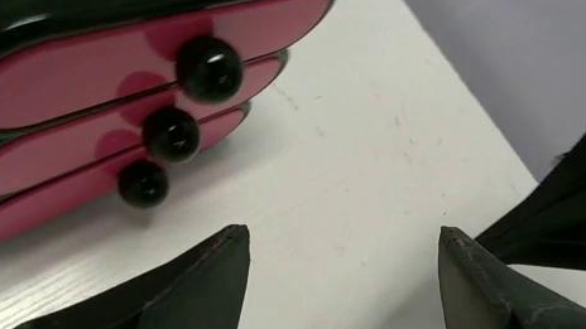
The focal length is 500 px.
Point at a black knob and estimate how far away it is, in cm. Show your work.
Location: (207, 63)
Edges: (193, 39), (224, 99)
Size in the image = √((224 − 193)² + (99 − 39)²) = 68 px
Actual size ≈ 2.9 cm
Depth = focal length × actual size ÷ size in the image = 500 × 2.9 ÷ 68 = 21.3 cm
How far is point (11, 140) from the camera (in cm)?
19.4
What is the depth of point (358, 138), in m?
0.486
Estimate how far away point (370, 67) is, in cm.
55.0
